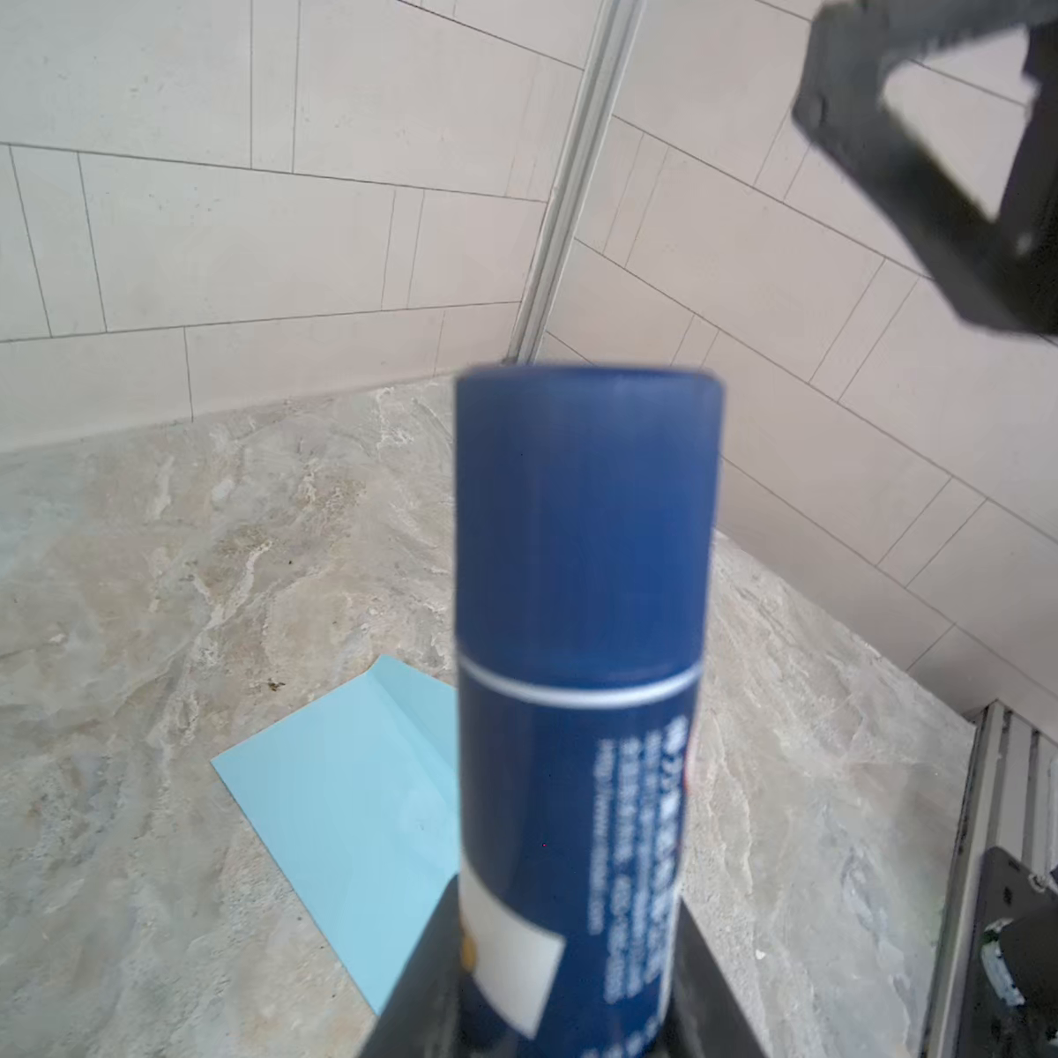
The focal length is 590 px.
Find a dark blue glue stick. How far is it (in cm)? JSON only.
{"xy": [587, 450], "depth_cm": 4.7}
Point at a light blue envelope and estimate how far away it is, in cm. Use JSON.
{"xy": [340, 784], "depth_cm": 36.4}
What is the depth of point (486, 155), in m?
0.650
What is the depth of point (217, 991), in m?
0.279
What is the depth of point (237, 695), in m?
0.382
